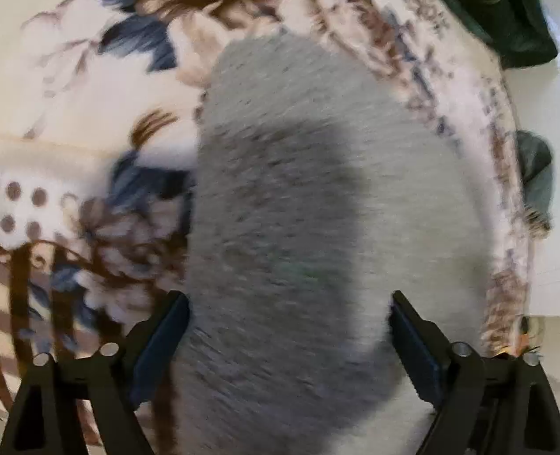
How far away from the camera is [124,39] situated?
0.122 m

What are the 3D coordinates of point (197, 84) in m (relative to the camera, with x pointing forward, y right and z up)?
(0.147, -0.053, 0.091)

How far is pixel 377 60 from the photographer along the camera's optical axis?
23.7cm

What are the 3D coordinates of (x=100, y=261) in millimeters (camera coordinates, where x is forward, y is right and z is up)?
(121, -98, -20)

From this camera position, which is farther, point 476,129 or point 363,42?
point 476,129

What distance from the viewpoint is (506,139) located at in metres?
0.410

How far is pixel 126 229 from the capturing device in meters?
0.129

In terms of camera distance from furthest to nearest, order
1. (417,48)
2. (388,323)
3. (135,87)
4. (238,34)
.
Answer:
(417,48) → (238,34) → (135,87) → (388,323)

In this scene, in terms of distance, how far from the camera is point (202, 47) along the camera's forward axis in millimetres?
148

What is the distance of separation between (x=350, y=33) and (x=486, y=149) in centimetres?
33.6

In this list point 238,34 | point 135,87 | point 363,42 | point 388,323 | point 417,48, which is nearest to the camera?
point 388,323

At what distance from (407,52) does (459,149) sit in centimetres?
15.6

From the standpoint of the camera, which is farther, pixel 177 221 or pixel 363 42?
pixel 363 42

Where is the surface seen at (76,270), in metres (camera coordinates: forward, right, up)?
(0.114, -0.111, -0.025)

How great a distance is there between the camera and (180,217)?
145mm

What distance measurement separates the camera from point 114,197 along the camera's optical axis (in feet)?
0.413

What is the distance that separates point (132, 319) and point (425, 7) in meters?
0.594

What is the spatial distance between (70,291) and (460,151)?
1.467ft

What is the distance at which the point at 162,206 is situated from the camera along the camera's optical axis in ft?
0.458

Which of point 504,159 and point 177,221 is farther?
point 504,159

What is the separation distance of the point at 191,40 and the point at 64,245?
15.4 cm

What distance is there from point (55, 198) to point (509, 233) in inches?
23.88

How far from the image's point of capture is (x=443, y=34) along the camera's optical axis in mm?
317
